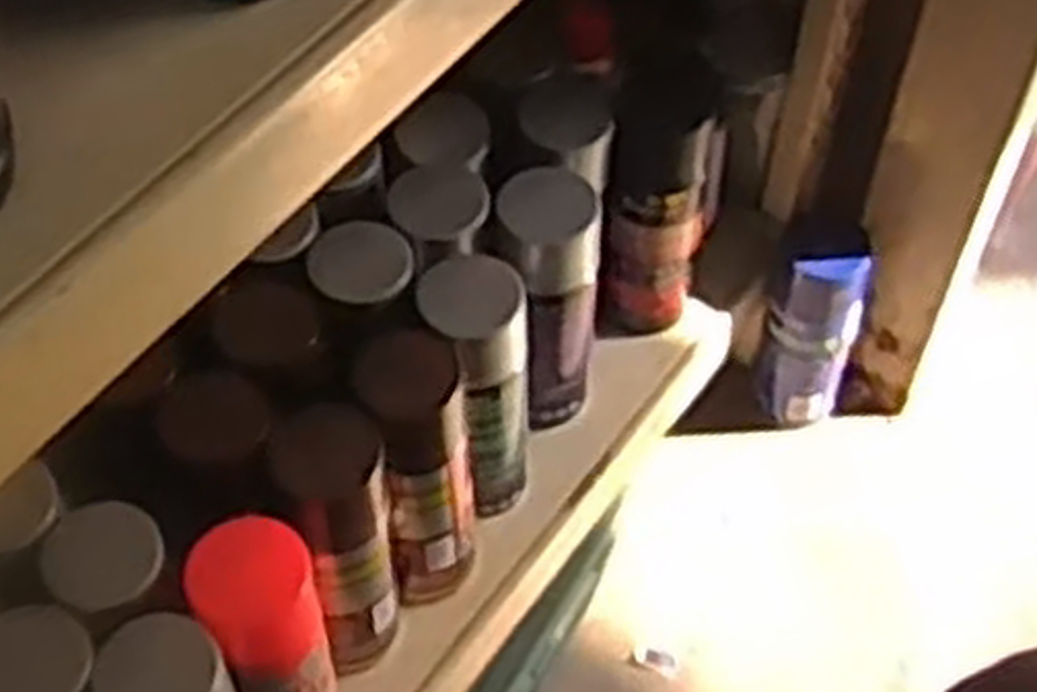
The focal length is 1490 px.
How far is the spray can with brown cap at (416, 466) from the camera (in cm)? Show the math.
Opposite edges: (393, 328), (454, 592)
True size: about 16.0 cm
Apparent size = sqrt((454 - 393)^2 + (592 - 328)^2) = 271 px
Distance = focal length * true size / apparent size = 1490 * 16.0 / 271 = 88.0 cm
